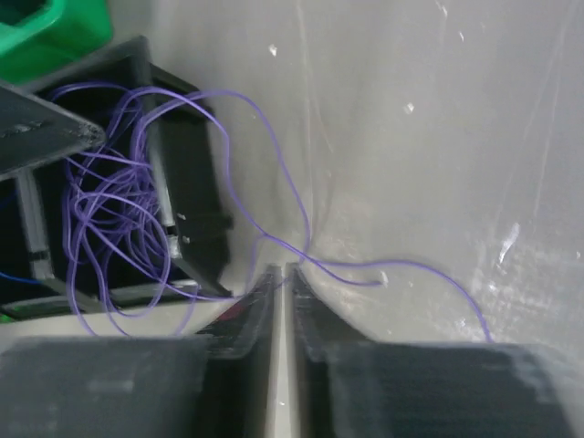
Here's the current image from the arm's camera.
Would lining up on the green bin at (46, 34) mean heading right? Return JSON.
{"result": false}
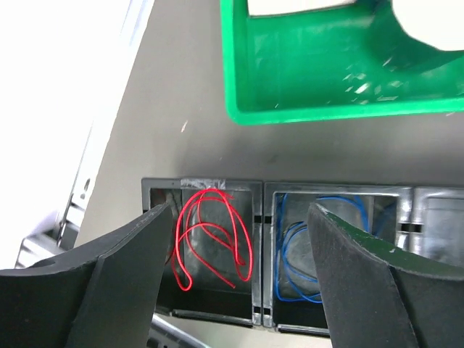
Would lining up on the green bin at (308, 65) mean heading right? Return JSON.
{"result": true}
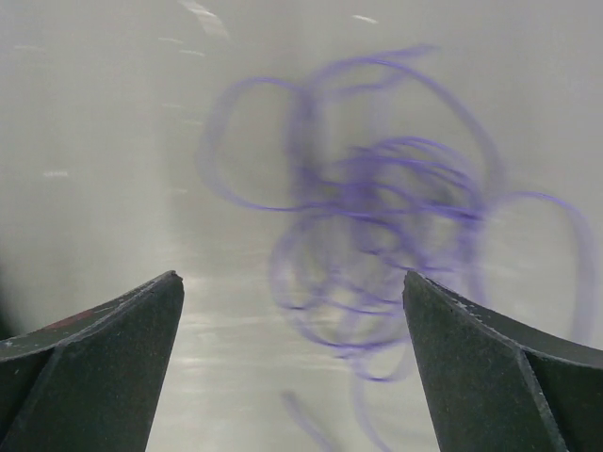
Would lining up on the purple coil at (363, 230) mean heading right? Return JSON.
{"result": true}
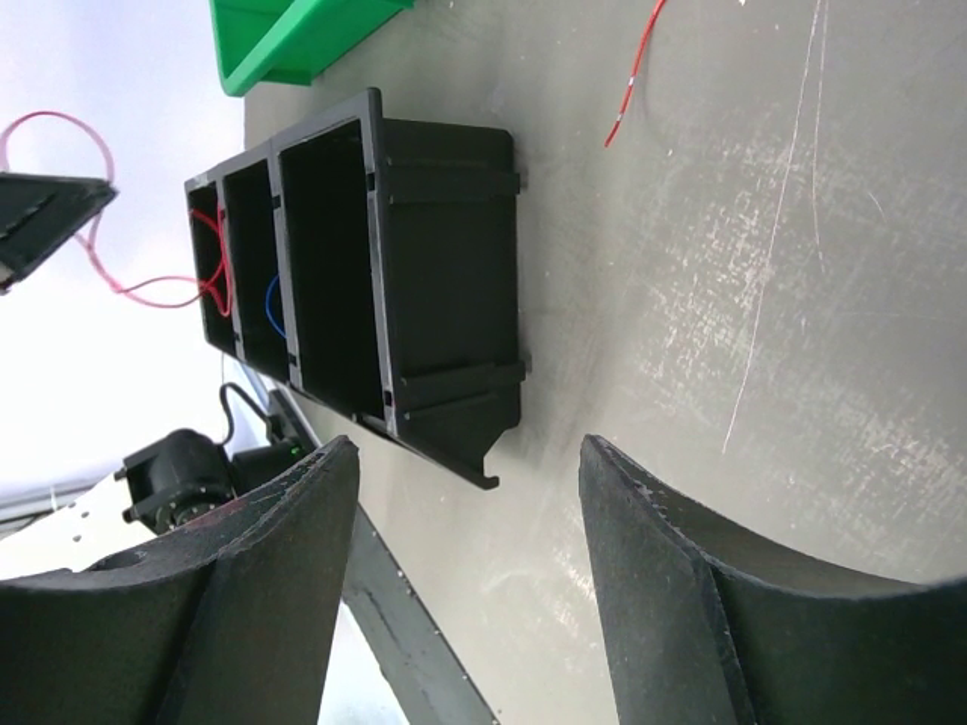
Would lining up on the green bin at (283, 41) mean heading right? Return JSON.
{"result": false}
